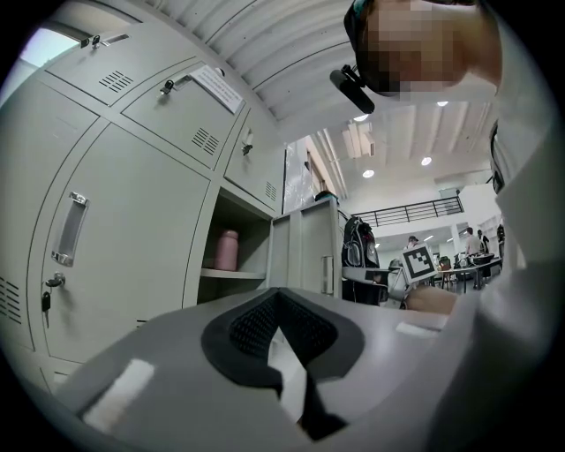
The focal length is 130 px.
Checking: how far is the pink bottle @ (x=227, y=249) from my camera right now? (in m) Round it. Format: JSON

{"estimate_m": 0.4}

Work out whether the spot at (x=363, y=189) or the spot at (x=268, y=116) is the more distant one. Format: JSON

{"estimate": "spot at (x=363, y=189)"}

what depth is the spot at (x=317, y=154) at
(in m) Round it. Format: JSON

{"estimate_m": 4.3}

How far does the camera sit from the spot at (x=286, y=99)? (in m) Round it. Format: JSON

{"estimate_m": 1.2}

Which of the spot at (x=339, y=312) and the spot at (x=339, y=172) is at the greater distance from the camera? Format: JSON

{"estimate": "spot at (x=339, y=172)"}

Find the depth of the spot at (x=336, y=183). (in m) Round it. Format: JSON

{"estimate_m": 6.0}

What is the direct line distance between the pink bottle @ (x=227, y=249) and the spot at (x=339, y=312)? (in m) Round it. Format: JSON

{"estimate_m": 0.4}

